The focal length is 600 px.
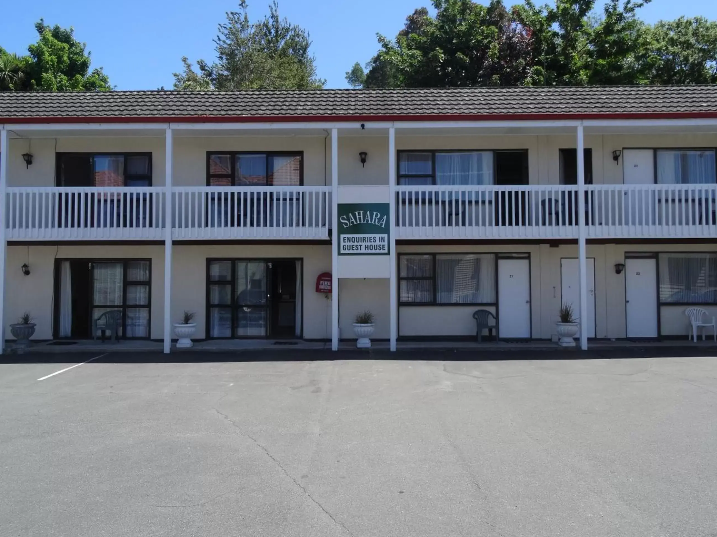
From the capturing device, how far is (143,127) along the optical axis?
13.3 metres

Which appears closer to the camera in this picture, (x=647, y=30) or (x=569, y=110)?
(x=569, y=110)

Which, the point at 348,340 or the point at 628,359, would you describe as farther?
the point at 348,340

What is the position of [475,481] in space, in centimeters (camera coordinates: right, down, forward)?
(103, 188, 526)

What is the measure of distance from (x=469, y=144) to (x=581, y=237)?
3673 mm

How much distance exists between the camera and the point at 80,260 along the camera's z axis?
49.2 feet

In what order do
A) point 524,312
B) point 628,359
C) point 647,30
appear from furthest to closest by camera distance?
point 647,30
point 524,312
point 628,359

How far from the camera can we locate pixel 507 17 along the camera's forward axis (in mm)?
29069

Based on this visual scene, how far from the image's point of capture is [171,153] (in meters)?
13.3

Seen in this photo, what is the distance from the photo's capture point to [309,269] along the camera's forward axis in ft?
48.6

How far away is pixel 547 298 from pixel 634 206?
2.98 m

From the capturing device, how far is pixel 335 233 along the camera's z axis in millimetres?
13099

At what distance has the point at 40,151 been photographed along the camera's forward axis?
48.9 ft

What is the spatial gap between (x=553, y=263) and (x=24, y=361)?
39.9ft

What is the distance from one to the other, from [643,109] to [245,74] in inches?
921

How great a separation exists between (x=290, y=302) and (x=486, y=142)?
20.8 feet

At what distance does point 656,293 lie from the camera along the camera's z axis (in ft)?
48.9

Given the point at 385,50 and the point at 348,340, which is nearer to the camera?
the point at 348,340

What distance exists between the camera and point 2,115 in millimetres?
13384

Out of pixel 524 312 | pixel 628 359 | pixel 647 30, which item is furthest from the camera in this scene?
pixel 647 30

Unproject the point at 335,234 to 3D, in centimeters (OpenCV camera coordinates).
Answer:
(-51, -75, 1310)

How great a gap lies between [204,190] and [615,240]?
32.5 feet

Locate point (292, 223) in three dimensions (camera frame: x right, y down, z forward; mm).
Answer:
(-1512, -1033, 13735)
